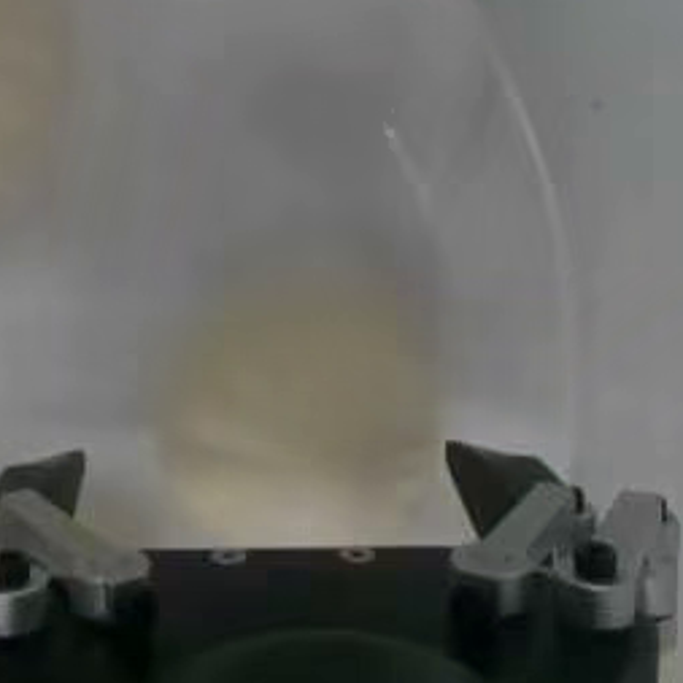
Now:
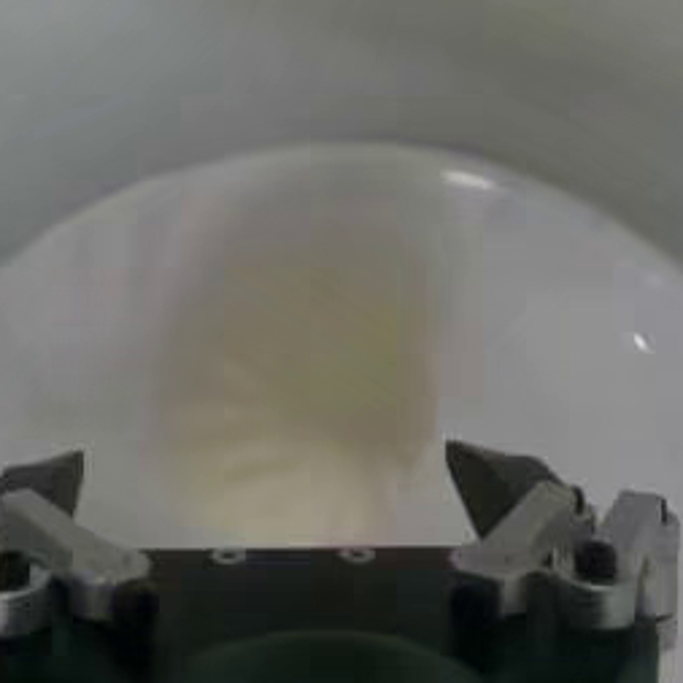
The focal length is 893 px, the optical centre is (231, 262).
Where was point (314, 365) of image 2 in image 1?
out of view
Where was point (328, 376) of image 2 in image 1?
out of view
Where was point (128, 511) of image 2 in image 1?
out of view
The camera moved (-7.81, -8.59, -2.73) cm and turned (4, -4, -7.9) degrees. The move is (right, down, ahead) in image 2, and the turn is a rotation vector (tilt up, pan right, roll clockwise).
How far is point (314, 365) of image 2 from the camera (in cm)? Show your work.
Match in image 1: out of view, so can't triangulate
Estimated depth ≈ 26.0 cm
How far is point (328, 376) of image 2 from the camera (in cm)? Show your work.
Match in image 1: out of view, so can't triangulate
Estimated depth ≈ 26.1 cm
